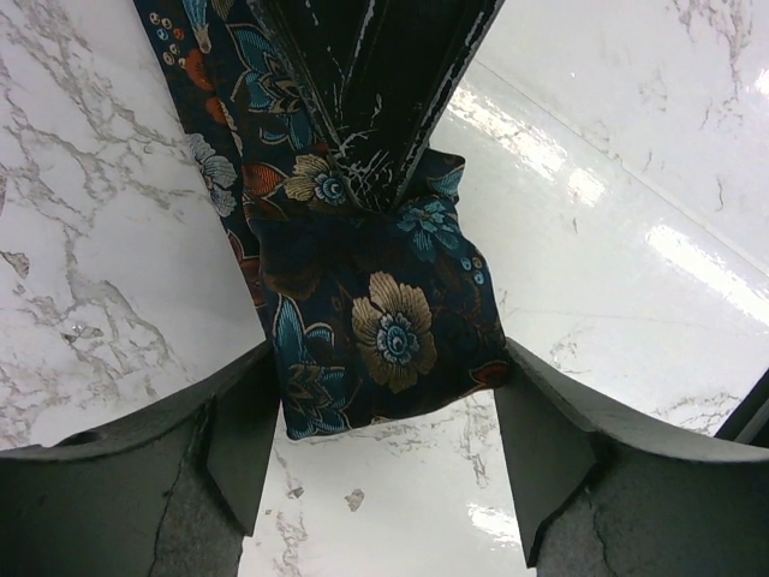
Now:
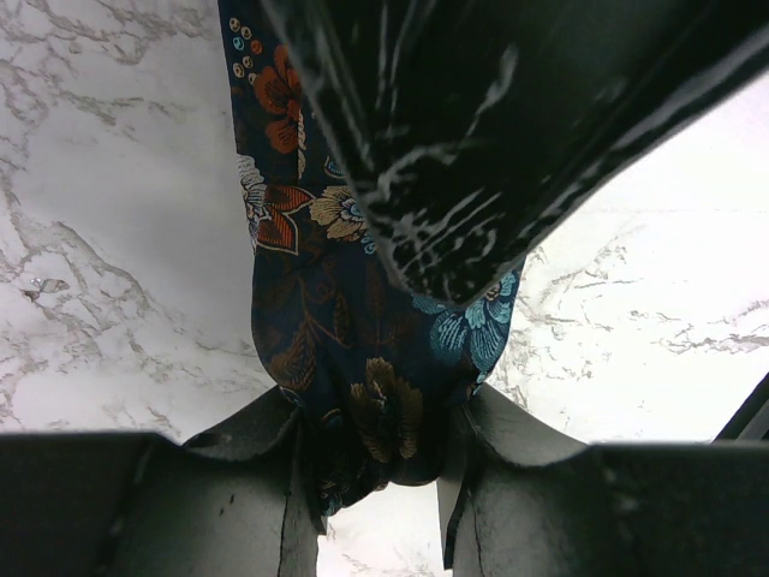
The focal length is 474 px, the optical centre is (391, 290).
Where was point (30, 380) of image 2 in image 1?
[51, 412]
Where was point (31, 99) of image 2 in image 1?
[105, 183]
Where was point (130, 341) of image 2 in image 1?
[146, 386]
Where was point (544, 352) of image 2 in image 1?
hidden
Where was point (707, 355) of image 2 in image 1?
hidden
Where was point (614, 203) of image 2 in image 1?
[568, 307]
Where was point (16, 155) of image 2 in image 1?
[82, 225]
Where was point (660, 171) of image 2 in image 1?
[606, 284]
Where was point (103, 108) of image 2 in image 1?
[161, 195]
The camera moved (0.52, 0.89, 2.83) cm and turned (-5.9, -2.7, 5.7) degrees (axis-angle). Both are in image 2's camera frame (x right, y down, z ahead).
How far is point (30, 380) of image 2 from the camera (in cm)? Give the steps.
In image 1: (51, 412)
Lens distortion: small
Corrected for the turn = (51, 412) rotated by (5.9, 2.7, -5.7) degrees = (102, 388)
Parallax in x = 102 − 30 = 72 px
Pixels from centre = 102 − 391 = -289 px
Depth = (focal length × move right − pixels from centre × move ahead) / parallax = (474 × 0.52 − (-289) × 2.83) / 72 = (246.48 − (-817.87)) / 72 = 1064.35 / 72 = 14.8 cm
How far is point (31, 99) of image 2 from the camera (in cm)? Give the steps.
In image 1: (105, 183)
Lens distortion: small
Corrected for the turn = (105, 183) rotated by (5.9, 2.7, -5.7) degrees = (116, 162)
Parallax in x = 116 − 31 = 85 px
Pixels from centre = 116 − 391 = -275 px
Depth = (focal length × move right − pixels from centre × move ahead) / parallax = (474 × 0.52 − (-275) × 2.83) / 85 = (246.48 − (-778.25)) / 85 = 1024.73 / 85 = 12.1 cm
